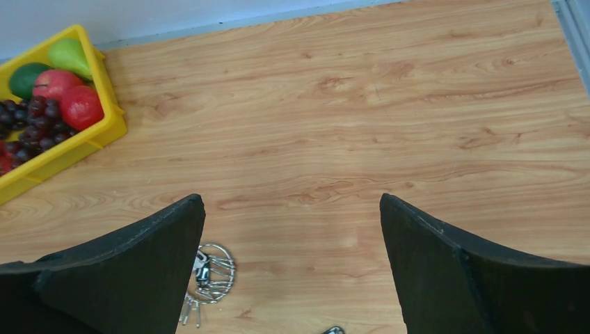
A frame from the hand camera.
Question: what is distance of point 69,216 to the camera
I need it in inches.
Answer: 19.9 inches

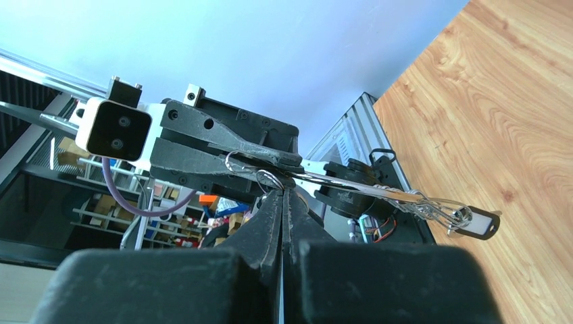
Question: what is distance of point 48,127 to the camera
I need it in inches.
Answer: 21.9 inches

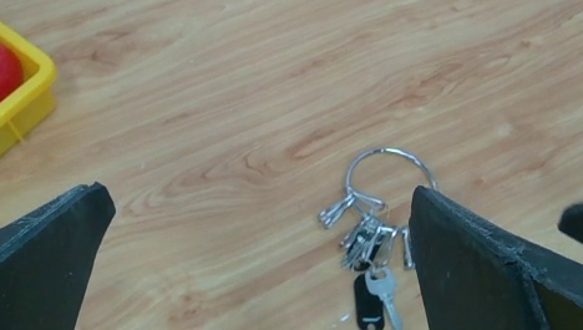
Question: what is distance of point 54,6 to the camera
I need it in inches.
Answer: 22.3 inches

